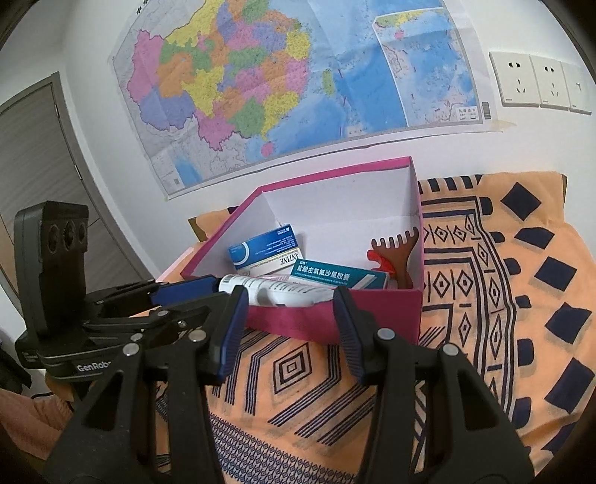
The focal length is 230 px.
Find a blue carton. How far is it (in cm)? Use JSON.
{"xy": [268, 252], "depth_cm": 35.7}
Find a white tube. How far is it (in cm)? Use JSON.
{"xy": [263, 291], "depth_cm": 15.2}
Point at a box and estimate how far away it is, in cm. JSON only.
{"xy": [334, 210], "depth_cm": 40.9}
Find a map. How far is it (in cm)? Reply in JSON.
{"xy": [228, 86], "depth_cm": 38.9}
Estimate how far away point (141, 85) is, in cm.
48.0
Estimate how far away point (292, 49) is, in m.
0.30
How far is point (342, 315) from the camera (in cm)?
9.7
